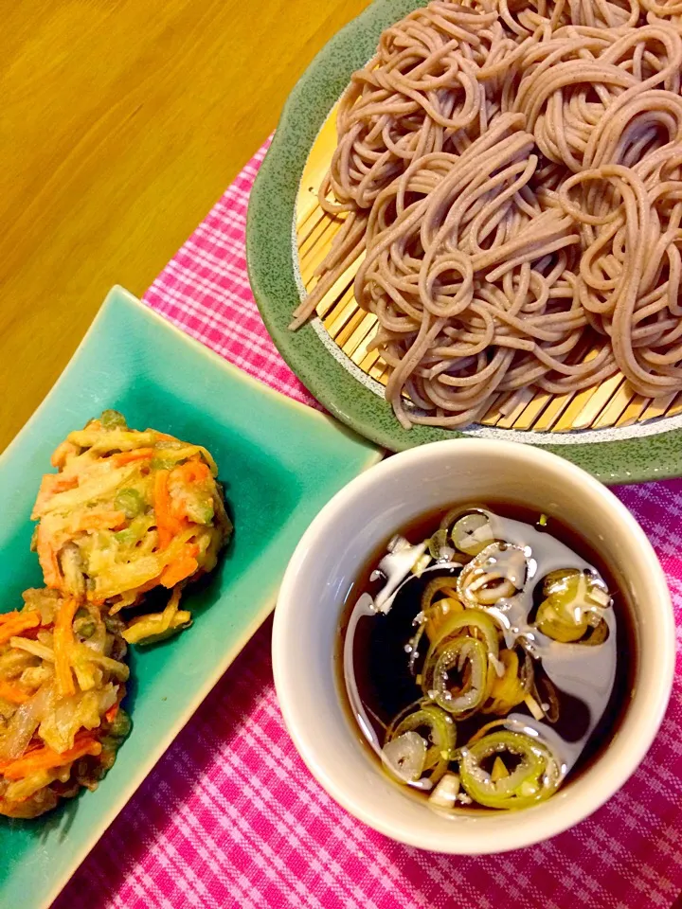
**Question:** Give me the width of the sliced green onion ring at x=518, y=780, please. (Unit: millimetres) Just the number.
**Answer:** 20

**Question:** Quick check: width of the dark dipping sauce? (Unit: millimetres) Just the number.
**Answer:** 68

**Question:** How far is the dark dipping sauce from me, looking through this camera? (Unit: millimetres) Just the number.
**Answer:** 211

